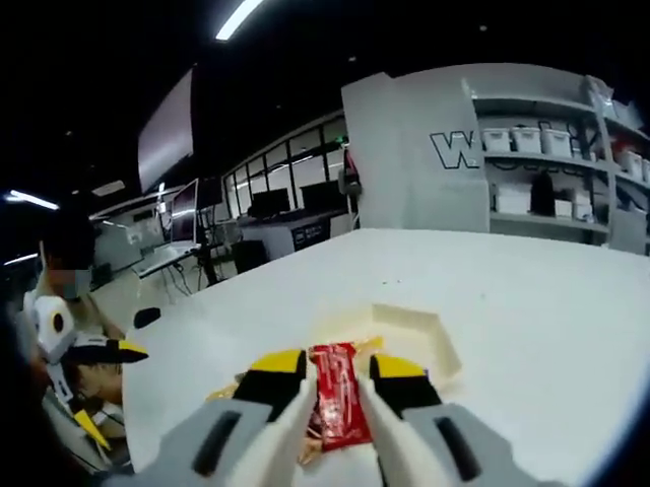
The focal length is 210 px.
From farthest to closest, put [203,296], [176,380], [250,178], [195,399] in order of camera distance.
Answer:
[250,178] > [203,296] > [176,380] > [195,399]

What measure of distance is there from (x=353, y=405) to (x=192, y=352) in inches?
14.27

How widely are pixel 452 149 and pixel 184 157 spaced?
2530 millimetres

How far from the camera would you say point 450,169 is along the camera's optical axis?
81.74 inches

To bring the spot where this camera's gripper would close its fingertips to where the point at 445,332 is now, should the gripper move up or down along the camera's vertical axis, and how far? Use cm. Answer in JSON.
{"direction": "down", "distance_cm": 4.9}

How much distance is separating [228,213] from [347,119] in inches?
165.64

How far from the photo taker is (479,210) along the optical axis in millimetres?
822

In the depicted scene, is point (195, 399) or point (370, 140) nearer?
point (195, 399)

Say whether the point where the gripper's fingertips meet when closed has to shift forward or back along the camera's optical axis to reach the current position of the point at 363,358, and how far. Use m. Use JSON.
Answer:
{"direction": "forward", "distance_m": 0.121}

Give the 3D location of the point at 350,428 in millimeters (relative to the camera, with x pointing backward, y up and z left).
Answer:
(-71, -77, -7)

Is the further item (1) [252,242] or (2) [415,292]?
(1) [252,242]

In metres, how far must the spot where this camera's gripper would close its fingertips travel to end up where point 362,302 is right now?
0.300

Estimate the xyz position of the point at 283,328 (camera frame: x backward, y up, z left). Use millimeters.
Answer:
(-368, -137, 95)

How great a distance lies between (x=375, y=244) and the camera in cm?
85.4

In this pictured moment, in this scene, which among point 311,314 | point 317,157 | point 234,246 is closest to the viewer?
point 311,314

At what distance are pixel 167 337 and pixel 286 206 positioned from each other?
2.734 m

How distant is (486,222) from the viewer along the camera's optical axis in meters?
0.808

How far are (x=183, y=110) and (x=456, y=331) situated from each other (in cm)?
91.6

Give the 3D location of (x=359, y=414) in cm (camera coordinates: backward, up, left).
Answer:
(-7.7, -7.4, -1.1)

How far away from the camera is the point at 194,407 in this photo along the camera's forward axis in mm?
180

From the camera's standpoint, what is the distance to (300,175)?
398.3cm

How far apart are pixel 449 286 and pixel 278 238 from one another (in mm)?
2133

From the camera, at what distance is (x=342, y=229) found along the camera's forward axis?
2673 millimetres

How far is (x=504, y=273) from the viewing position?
1.368ft

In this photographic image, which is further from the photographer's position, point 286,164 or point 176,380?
point 286,164

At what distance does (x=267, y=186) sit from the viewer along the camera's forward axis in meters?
4.591

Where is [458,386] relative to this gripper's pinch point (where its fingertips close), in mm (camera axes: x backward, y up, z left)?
(-57, -101, -135)
